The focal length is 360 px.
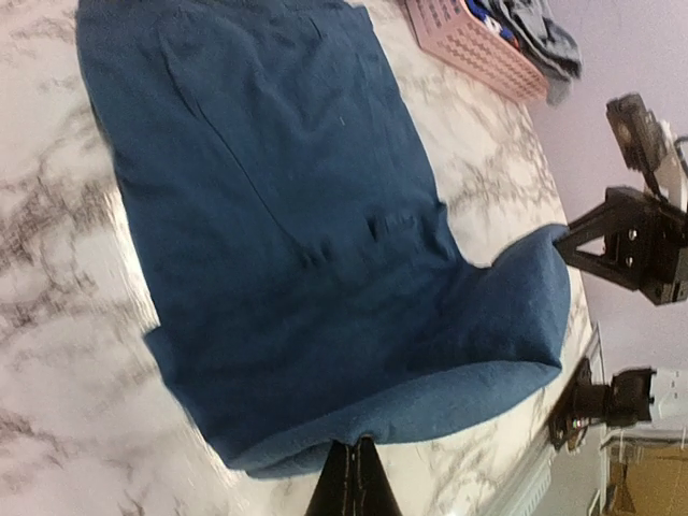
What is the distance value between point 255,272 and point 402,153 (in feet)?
0.580

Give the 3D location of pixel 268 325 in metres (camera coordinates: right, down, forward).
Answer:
(-0.051, 0.037, 0.218)

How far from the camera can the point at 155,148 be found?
0.616 feet

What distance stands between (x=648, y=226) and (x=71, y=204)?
0.367 meters

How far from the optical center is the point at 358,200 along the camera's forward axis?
0.273m

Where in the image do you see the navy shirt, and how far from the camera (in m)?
[289,216], 0.235 m

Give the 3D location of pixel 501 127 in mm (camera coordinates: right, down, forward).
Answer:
(222, -203, 479)

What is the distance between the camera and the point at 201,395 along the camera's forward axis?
0.188m

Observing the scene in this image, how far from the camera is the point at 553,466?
0.446 m

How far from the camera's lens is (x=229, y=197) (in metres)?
0.212

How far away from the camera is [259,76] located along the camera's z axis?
224 millimetres

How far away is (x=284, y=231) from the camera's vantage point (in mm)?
231

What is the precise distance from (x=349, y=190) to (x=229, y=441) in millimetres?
191

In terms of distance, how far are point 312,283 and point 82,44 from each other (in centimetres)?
23.2

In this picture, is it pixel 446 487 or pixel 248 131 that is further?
pixel 446 487

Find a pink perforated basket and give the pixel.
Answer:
(473, 48)

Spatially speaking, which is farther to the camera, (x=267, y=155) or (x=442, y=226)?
(x=442, y=226)

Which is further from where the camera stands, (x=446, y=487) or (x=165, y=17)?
(x=446, y=487)

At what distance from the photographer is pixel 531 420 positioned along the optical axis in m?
0.410
